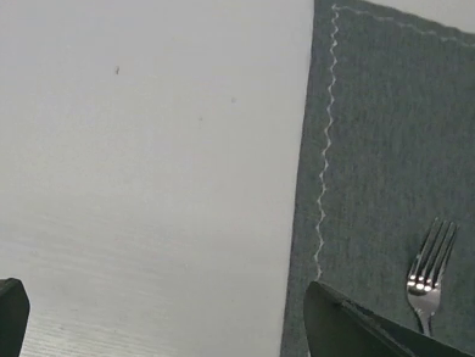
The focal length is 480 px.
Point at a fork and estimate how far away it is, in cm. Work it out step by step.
Location: (425, 274)
Endpoints: (409, 271), (441, 279)
Size in pixels = √((441 - 409)² + (279 - 271)²) = 33 px
Real size ≈ 2.5 cm
Depth = focal length × real size / size in pixels = 480 × 2.5 / 33 = 36.4 cm
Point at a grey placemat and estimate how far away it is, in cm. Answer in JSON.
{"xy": [434, 121], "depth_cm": 41.1}
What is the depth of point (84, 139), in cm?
32.9
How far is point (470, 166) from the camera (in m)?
0.400
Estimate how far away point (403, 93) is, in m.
0.415
